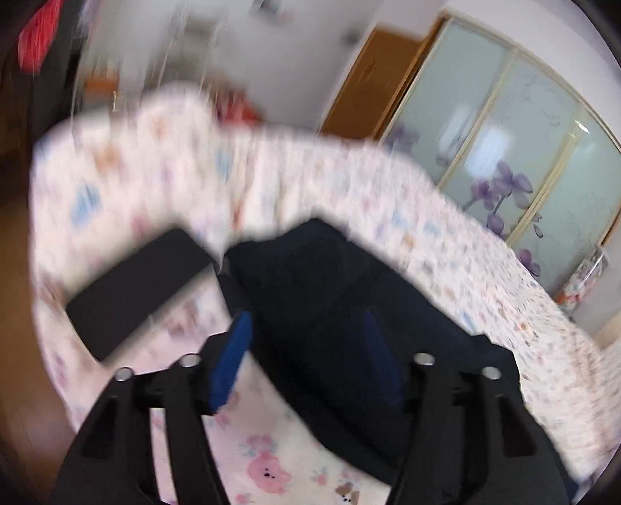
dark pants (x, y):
(349,296)
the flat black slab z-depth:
14.7 cm
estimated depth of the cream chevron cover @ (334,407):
not in this picture
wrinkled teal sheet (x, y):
wrinkled teal sheet not found
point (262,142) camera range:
40.4 cm
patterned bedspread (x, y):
(448,240)
